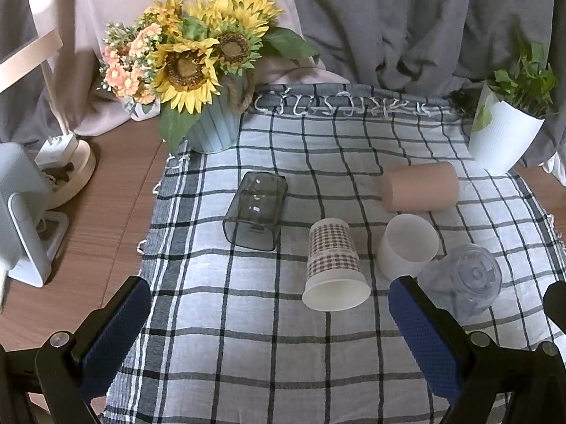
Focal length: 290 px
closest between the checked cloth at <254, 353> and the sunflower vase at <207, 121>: the checked cloth
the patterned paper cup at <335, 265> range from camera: 0.289 m
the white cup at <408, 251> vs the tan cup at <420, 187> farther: the tan cup
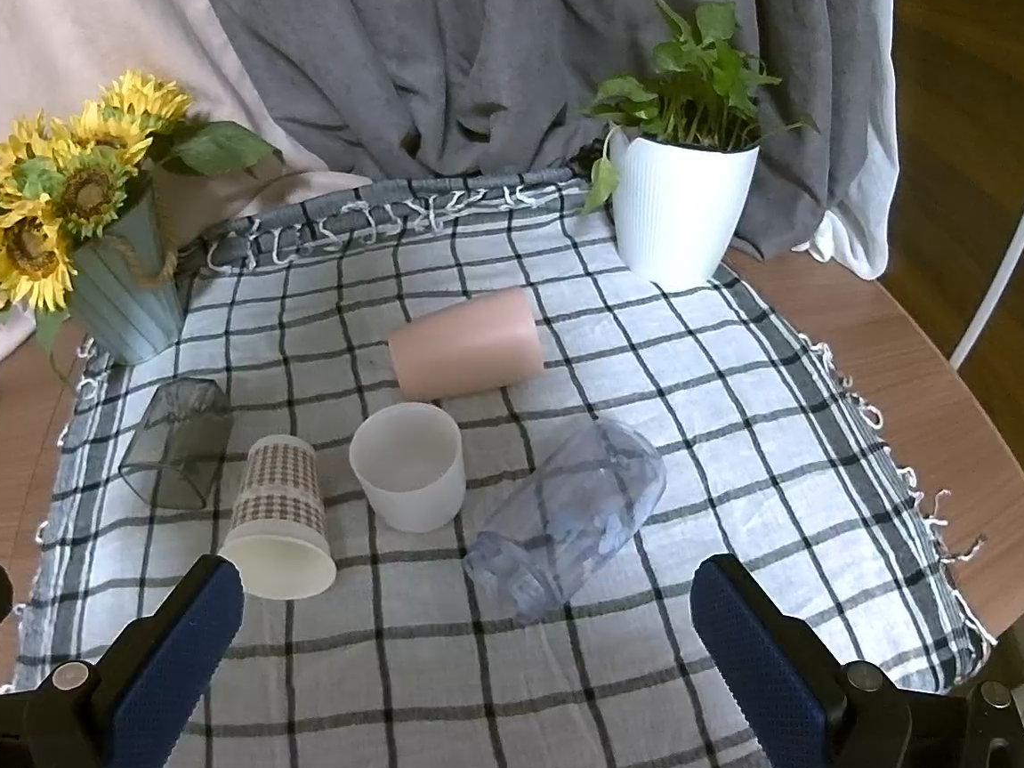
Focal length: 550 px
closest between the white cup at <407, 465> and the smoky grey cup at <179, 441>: the white cup
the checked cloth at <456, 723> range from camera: 0.278 m
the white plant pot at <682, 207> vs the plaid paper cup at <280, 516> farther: the white plant pot
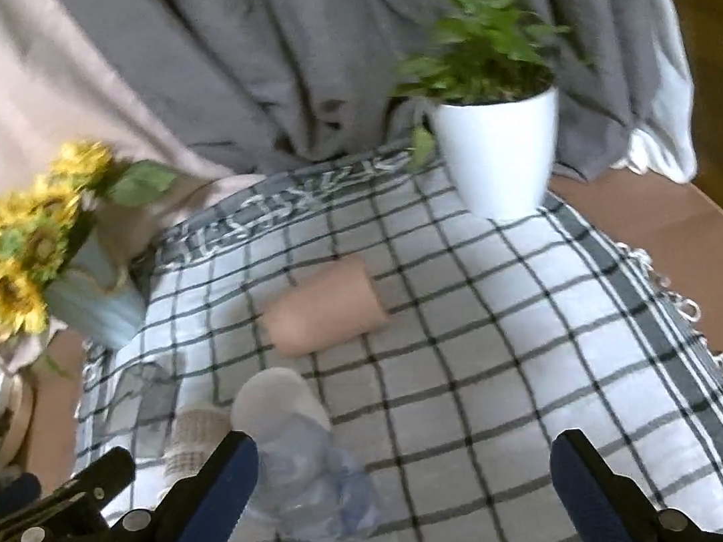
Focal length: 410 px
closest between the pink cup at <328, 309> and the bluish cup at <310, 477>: the bluish cup
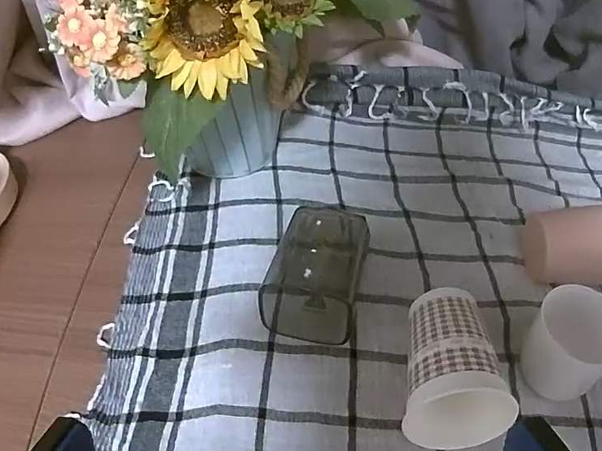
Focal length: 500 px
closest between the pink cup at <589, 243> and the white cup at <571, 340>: the white cup
